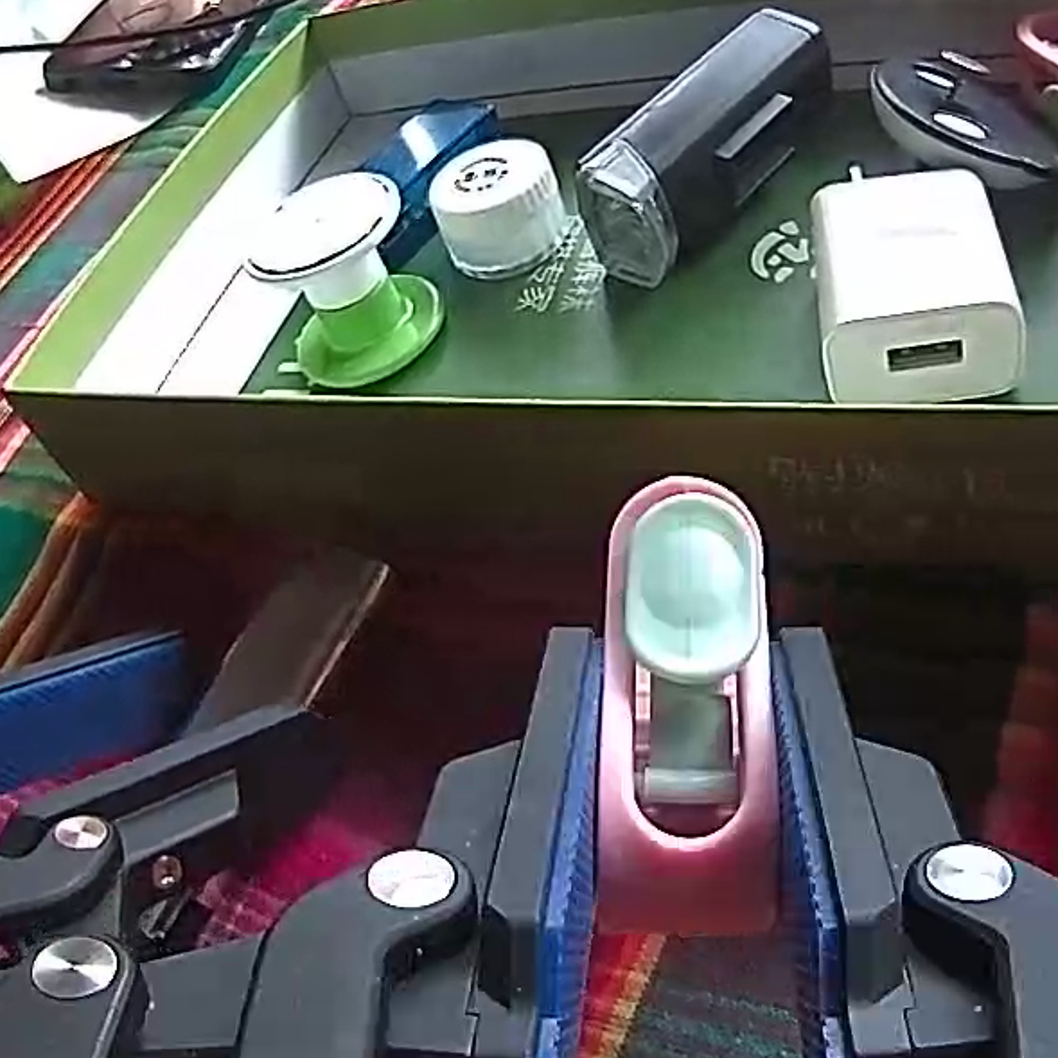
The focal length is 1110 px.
Which sits closer to the frame's left border: the green-and-white spool or the white charger?
the green-and-white spool
If a line-scan sensor read this frame column by column starting from the right edge, which would it capture first, the long black bar or the white jar?
the white jar
To push the white jar away from the long black bar, should I put my hand on the left or right side of the white jar, as seen from the camera?
left
If a bug swapped left and right in a detector, which object would it wrongly call the right one, the white charger or the green-and-white spool?
the green-and-white spool
